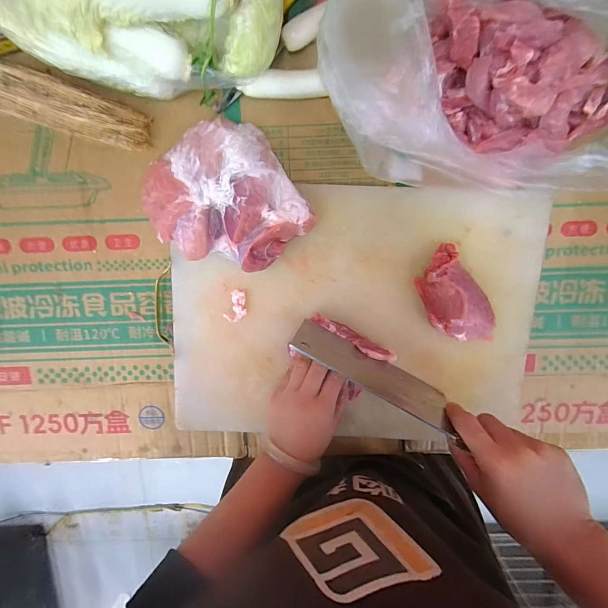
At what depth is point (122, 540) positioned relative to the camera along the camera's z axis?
4.445ft

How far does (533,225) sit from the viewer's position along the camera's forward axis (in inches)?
15.00

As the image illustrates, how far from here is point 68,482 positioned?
1363mm

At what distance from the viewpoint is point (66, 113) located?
338 mm

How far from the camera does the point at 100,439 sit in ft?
1.48

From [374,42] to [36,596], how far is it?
2049mm

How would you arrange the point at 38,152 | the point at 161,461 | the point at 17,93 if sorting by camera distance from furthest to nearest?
the point at 161,461 → the point at 38,152 → the point at 17,93

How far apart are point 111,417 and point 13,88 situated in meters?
0.38

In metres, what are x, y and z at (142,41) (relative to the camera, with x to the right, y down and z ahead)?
(-0.144, -0.234, 0.298)

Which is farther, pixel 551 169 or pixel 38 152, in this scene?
pixel 38 152

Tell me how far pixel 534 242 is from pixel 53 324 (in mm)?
593

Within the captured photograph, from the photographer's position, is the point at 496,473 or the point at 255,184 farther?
the point at 255,184

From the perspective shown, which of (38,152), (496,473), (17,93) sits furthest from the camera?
(38,152)

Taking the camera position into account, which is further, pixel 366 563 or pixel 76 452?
pixel 76 452

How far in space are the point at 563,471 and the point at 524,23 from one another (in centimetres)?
37.8

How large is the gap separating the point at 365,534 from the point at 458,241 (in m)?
0.31

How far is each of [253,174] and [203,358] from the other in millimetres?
227

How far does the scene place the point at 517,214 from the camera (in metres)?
0.38

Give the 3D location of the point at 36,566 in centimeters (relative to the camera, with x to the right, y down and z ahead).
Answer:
(-108.0, 106.0, 134.9)

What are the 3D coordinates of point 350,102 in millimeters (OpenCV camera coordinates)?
(40, -173, 288)

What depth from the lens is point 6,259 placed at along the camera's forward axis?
1.354 feet

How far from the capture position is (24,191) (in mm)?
399

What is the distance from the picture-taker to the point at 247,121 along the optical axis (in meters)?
0.38
